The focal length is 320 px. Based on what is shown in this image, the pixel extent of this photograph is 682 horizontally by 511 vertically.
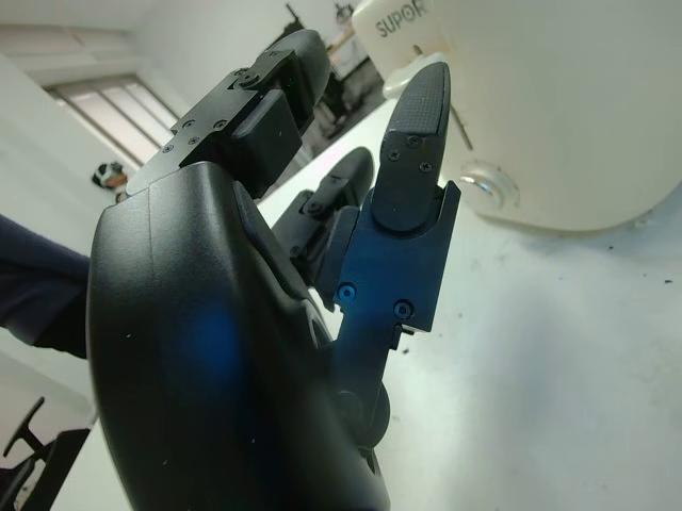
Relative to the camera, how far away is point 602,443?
0.110m

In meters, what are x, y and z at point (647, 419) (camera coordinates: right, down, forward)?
(0.109, 0.060, 0.106)

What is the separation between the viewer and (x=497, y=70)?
0.421 ft

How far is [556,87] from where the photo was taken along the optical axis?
0.399 ft

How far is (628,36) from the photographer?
105mm

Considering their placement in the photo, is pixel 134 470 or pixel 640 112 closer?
pixel 134 470

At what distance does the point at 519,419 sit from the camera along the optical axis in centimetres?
13.1

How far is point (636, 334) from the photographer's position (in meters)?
0.125

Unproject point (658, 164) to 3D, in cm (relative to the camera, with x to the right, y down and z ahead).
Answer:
(13.7, -3.5, 13.0)

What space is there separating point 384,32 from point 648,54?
10.5 centimetres

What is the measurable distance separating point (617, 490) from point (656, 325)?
0.064 metres

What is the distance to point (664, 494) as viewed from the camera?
0.299ft

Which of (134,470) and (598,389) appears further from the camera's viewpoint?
(598,389)

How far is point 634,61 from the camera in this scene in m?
0.109

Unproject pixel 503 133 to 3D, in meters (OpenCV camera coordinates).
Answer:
(0.080, -0.053, 0.148)

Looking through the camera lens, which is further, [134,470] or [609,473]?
[609,473]

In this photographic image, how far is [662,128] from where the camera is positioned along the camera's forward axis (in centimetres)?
12.1

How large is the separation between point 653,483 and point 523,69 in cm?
15.0

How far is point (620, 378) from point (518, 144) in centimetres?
10.5

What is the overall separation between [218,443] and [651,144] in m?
0.180

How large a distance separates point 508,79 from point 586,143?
4.2cm
